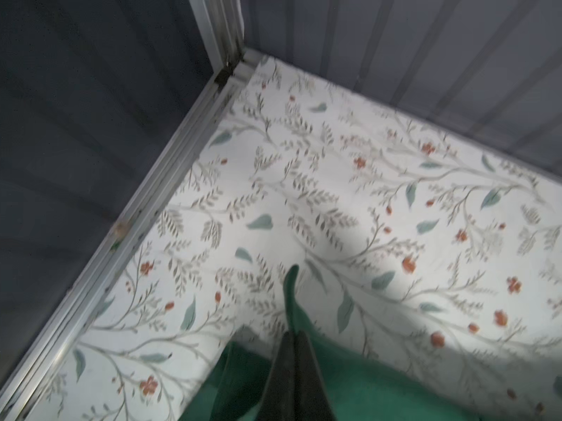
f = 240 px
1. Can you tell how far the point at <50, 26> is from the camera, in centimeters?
19.5 centimeters
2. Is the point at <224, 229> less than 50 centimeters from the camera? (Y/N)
Y
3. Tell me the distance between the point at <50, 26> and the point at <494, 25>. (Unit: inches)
15.2 inches
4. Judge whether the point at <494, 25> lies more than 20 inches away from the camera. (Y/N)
N
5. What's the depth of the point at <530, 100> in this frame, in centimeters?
25.0 centimeters
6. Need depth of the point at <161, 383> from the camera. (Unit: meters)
0.235 meters
